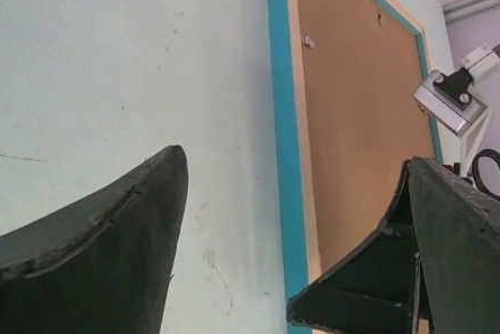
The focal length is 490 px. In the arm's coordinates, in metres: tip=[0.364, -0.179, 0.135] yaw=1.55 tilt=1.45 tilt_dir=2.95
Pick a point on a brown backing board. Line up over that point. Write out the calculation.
Brown backing board: at (368, 126)
Going straight down, the gripper lands at: (64, 230)
Gap right in the picture ≈ 0.284 m
Gap up in the picture ≈ 0.160 m
Picture right, in the arm's axes = (cos(yaw), sin(yaw)) = (cos(1.55), sin(1.55)) = (0.021, 1.000)
Picture up, in the arm's axes = (-sin(yaw), cos(yaw)) = (-1.000, 0.021)
Move = gap right * picture right + gap up * picture up = 0.284 * (0.021, 1.000) + 0.160 * (-1.000, 0.021) = (-0.154, 0.287) m
New position = tip + move = (0.364, -0.179) + (-0.154, 0.287) = (0.210, 0.108) m
Distance to move = sqrt((-0.154)^2 + 0.287^2) = 0.326 m
Already lined up (within 0.02 m)? 0.326 >= 0.02, so no
